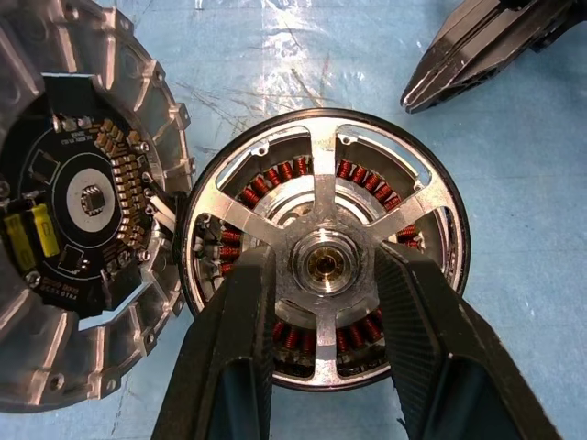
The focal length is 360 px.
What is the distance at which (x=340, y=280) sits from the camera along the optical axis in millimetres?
107

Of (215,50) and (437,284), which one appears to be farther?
(215,50)

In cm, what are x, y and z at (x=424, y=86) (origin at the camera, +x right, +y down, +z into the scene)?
(5.7, -5.8, 15.3)

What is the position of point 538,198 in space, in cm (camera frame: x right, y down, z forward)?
(11.8, -1.1, 16.8)

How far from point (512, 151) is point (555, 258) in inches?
2.14

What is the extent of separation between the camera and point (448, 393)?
0.212 feet

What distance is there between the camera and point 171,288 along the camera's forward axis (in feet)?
0.399

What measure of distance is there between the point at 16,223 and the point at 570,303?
20.0 cm

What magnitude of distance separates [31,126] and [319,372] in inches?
4.32

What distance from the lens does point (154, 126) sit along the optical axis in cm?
11.0

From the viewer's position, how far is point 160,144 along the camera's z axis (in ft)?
0.370

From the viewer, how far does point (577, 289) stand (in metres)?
0.156

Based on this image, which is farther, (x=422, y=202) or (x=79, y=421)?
(x=79, y=421)

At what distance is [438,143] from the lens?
0.582 feet

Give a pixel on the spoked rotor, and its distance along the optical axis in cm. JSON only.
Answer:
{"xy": [323, 175], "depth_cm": 10.9}

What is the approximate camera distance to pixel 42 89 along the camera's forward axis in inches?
3.03

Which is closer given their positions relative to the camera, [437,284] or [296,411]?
[437,284]

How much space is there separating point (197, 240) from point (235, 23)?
0.464 feet
